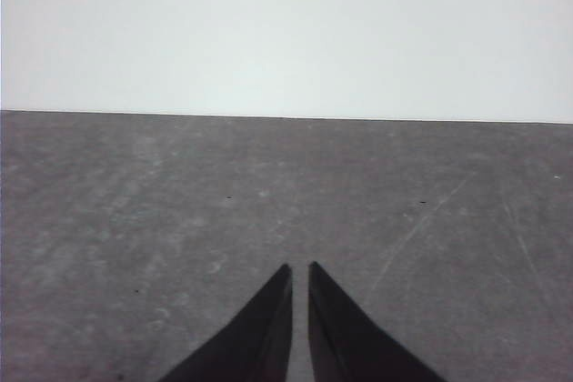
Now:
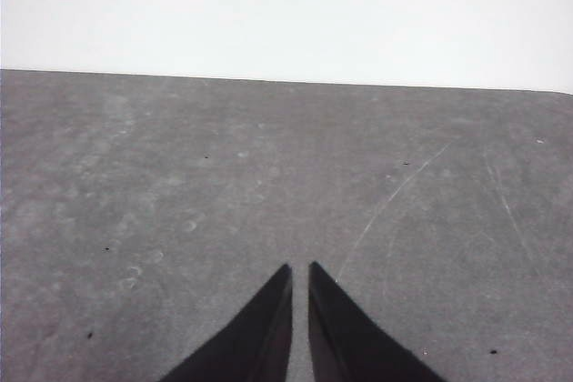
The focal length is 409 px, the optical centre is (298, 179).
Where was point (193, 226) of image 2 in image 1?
[216, 267]
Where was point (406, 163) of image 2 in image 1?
[422, 201]
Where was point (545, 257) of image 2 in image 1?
[562, 300]
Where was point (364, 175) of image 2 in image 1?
[381, 214]
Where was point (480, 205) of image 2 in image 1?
[497, 244]
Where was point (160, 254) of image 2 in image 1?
[186, 296]
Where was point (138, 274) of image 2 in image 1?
[166, 316]
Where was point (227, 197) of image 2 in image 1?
[249, 238]
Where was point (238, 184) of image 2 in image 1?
[259, 224]
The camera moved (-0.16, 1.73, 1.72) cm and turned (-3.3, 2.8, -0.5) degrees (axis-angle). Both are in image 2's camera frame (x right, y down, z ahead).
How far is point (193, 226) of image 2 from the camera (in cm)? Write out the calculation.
Same point in image 1: (216, 267)
Lens distortion: small
Corrected for the turn = (216, 267) rotated by (3.3, -2.8, 0.5) degrees = (195, 243)
Shift in y = 243 - 226 = 17 px
Pixels from centre = 243 - 179 = 64 px
Depth = (focal length * move down - pixels from centre * move ahead) / shift = (409 * 1.73 - 64 * 1.72) / 17 = (707.57 - 110.08) / 17 = 597.49 / 17 = 35.1 cm
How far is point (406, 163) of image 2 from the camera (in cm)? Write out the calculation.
Same point in image 1: (422, 201)
Lens distortion: small
Corrected for the turn = (422, 201) rotated by (3.3, -2.8, 0.5) degrees = (400, 178)
Shift in y = 178 - 163 = 15 px
Pixels from centre = 178 - 179 = -1 px
Depth = (focal length * move down - pixels from centre * move ahead) / shift = (409 * 1.73 - (-1) * 1.72) / 15 = (707.57 - (-1.72)) / 15 = 709.29 / 15 = 47.3 cm
